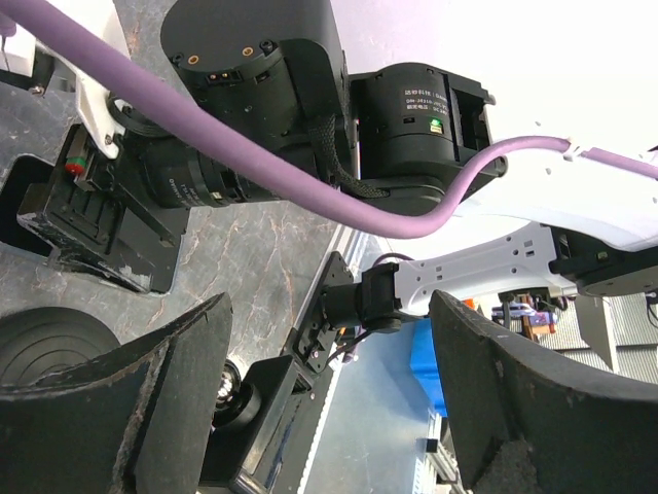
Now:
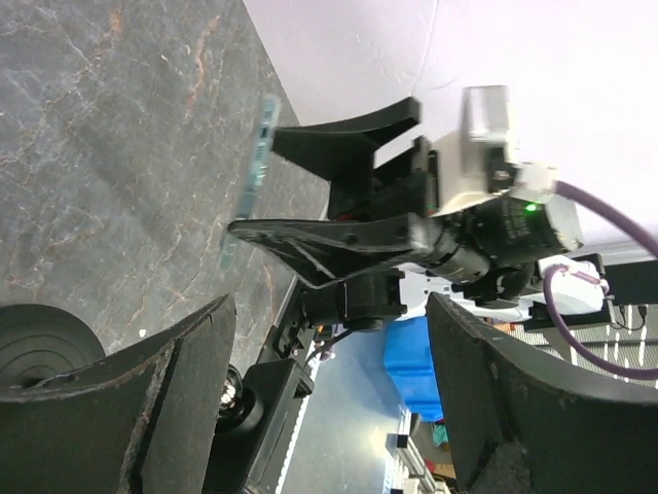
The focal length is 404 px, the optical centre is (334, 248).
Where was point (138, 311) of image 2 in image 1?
[157, 313]
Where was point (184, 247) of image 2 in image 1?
[202, 252]
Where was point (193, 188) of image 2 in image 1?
hidden
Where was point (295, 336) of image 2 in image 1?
[315, 338]
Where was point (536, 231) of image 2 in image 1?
moved
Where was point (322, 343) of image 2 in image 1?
[343, 345]
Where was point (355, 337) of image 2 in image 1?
[377, 338]
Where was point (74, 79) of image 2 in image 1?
hidden
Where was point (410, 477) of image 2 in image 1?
[441, 482]
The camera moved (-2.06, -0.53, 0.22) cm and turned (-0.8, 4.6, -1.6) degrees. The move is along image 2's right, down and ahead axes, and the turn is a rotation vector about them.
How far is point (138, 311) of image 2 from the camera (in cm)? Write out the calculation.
Match in image 1: (157, 313)
Lens distortion: small
Corrected for the turn = (157, 313) rotated by (0.8, -4.6, 1.6) degrees = (116, 304)
Disparity in x = 116 − 138 = -22 px
Pixels from centre = 116 − 334 = -218 px
Depth = (focal length × move right − pixels from centre × move ahead) ÷ disparity = (404 × (-2.06) − (-218) × 0.22) ÷ (-22) = (-832.24 − (-47.96)) ÷ (-22) = -784.28 ÷ (-22) = 35.6 cm
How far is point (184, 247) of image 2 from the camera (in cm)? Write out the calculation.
Match in image 1: (202, 252)
Lens distortion: small
Corrected for the turn = (202, 252) rotated by (0.8, -4.6, 1.6) degrees = (165, 242)
Disparity in x = 165 − 184 = -19 px
Pixels from centre = 165 − 334 = -169 px
Depth = (focal length × move right − pixels from centre × move ahead) ÷ disparity = (404 × (-2.06) − (-169) × 0.22) ÷ (-19) = (-832.24 − (-37.18)) ÷ (-19) = -795.06 ÷ (-19) = 41.8 cm
